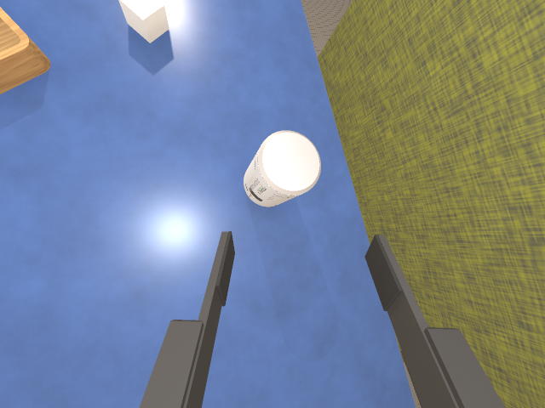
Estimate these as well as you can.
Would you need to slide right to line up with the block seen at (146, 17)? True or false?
false
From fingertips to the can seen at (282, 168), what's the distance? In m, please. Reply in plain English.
The gap between the jaw tips and the can seen at (282, 168) is about 0.106 metres.
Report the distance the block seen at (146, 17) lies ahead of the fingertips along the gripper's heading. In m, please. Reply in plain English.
The gripper's remaining advance to be level with the block seen at (146, 17) is 0.276 metres.
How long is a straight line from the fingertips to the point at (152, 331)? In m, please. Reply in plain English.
Right now, the point at (152, 331) is 0.249 metres from the gripper tips.
